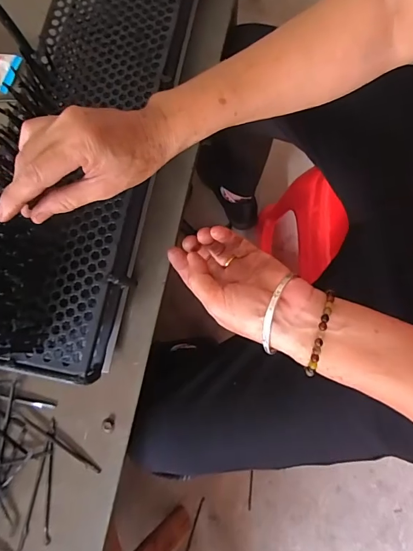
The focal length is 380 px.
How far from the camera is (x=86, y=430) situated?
43.2 centimetres

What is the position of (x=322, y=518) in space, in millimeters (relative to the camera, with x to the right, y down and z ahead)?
(252, 512, 919)

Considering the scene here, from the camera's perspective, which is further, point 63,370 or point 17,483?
point 17,483

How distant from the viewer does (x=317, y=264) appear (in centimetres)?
53.5

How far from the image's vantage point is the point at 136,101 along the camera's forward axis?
0.373 meters

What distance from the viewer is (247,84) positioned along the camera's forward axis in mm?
283

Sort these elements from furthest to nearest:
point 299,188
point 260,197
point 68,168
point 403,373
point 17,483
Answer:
1. point 260,197
2. point 299,188
3. point 17,483
4. point 403,373
5. point 68,168

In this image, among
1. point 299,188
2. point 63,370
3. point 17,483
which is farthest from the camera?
point 299,188

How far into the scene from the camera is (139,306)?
1.415 feet

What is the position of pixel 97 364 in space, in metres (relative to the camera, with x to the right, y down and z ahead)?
(-0.104, 0.081, 0.383)

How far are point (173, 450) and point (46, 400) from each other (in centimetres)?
14.5

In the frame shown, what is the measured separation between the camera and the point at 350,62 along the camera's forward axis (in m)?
0.285

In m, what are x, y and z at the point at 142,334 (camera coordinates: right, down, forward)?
(-0.069, 0.060, 0.429)

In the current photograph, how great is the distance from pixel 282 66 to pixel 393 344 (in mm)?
228

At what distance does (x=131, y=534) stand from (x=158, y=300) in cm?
66.1

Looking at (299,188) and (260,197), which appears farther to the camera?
(260,197)

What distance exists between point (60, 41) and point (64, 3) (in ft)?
0.149

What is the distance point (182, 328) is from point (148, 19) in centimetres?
66.1

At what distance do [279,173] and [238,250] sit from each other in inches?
27.24

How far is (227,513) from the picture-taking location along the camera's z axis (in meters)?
0.940

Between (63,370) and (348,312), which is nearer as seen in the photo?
(348,312)

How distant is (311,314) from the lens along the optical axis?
0.295 metres

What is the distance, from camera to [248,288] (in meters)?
0.304
